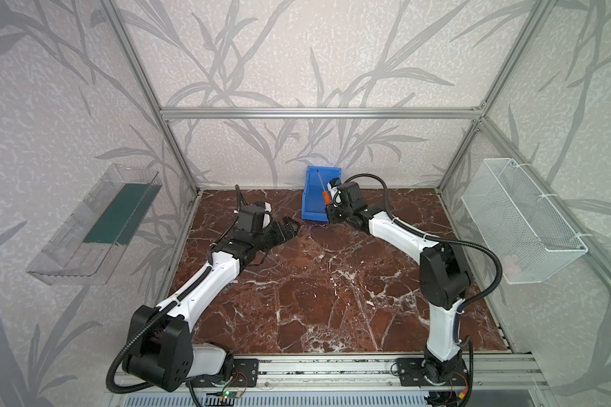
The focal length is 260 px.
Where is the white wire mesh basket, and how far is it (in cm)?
(536, 248), 62.3 cm
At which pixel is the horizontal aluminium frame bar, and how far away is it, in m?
(165, 113), 0.955 m
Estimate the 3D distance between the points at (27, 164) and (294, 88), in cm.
73.7
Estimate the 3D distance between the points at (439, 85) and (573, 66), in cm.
33.8
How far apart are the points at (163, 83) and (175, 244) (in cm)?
61.8
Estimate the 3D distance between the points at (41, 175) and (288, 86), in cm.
71.4
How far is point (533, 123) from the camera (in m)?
0.781
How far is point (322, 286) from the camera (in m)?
0.926
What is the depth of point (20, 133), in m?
0.514
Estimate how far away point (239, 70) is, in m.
0.870
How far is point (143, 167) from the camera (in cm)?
90.8
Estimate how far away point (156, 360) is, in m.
0.426
